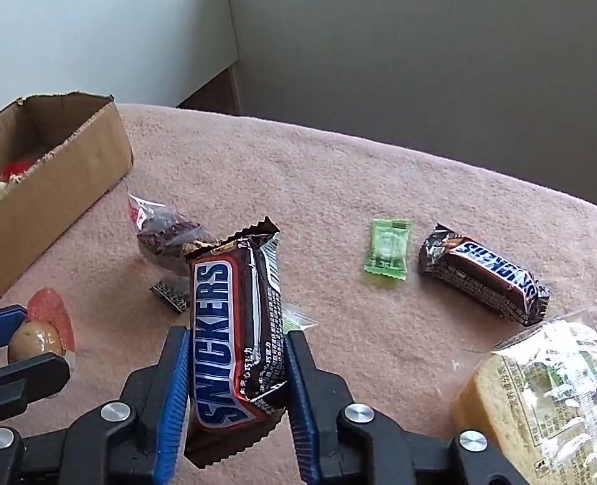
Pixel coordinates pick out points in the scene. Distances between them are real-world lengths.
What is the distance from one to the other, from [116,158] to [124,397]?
0.24 m

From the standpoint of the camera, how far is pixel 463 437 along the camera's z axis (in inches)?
2.88

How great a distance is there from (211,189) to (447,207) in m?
0.17

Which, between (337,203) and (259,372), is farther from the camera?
(337,203)

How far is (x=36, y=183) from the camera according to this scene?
206 mm

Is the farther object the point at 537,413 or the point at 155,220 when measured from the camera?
the point at 155,220

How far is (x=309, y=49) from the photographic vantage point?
706 mm

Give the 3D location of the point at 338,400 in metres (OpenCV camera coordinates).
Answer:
(0.011, 0.038, 0.088)

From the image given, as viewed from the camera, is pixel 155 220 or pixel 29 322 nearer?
pixel 29 322

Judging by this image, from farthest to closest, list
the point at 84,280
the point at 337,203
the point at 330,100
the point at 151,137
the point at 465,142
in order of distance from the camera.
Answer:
the point at 330,100 > the point at 465,142 > the point at 151,137 > the point at 337,203 > the point at 84,280

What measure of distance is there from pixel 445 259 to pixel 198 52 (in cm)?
64.5

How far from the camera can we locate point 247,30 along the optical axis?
2.380 feet

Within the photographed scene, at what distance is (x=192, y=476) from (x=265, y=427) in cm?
7.3

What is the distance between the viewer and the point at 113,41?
1.544 feet

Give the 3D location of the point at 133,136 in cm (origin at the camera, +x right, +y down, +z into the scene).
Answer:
(-15.6, -10.3, 33.6)

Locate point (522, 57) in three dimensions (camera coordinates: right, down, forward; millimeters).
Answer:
(408, -314, 538)

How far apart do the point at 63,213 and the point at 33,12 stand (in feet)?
1.05

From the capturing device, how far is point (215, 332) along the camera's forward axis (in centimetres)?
10.7

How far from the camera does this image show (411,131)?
74.2cm

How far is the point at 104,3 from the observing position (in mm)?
426

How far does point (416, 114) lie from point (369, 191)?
530 mm

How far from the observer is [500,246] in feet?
0.75

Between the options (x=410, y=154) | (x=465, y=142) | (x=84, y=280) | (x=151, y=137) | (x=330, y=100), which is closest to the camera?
(x=84, y=280)
